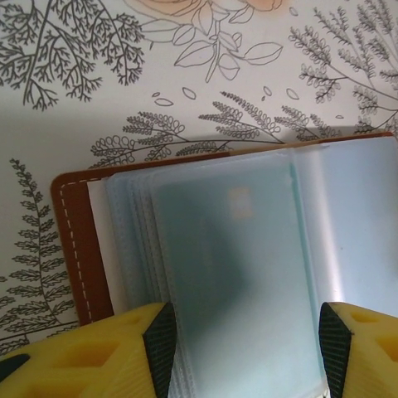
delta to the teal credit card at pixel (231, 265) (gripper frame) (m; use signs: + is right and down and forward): [-0.005, -0.006, 0.017]
